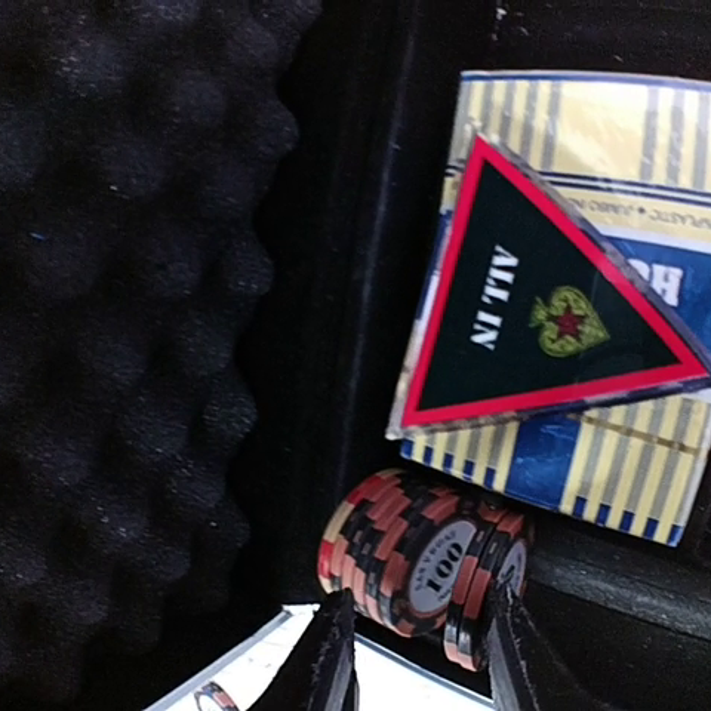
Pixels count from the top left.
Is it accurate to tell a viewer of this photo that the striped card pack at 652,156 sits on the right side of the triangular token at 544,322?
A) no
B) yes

B)

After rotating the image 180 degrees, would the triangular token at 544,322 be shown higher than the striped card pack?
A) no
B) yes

B)

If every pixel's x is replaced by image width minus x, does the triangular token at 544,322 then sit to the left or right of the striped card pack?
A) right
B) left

A)

